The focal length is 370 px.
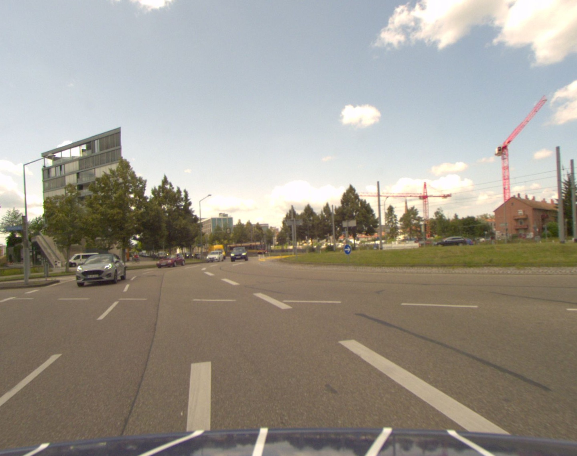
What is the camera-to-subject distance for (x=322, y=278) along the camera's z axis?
1554 cm

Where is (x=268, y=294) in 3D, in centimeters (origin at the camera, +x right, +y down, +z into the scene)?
(-70, 214, 1161)

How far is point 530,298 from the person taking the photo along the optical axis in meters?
8.87

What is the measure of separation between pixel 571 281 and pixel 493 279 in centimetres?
198

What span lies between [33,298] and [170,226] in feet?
120

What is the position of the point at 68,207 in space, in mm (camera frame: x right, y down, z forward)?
(-23067, -2131, 36509)

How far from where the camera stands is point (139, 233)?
4423cm

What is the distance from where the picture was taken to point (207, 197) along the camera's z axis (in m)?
56.2

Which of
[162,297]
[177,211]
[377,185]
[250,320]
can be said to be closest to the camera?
[250,320]

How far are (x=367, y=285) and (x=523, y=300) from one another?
15.5ft

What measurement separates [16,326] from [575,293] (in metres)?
13.7

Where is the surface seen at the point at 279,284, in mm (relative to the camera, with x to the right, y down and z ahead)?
(-427, 2213, 14051)

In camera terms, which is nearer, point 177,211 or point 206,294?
point 206,294

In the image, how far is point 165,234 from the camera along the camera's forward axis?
44.8m

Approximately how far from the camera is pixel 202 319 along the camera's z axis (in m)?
8.23

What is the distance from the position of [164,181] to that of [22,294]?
1489 inches

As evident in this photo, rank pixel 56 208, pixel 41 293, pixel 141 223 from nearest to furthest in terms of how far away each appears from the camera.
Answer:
pixel 41 293, pixel 56 208, pixel 141 223

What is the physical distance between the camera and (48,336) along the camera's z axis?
7203 millimetres

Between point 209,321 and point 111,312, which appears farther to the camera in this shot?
point 111,312

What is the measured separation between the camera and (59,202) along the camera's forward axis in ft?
115

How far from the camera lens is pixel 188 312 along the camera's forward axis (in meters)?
9.10

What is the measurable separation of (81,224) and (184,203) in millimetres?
19971

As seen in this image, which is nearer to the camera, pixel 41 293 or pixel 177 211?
pixel 41 293
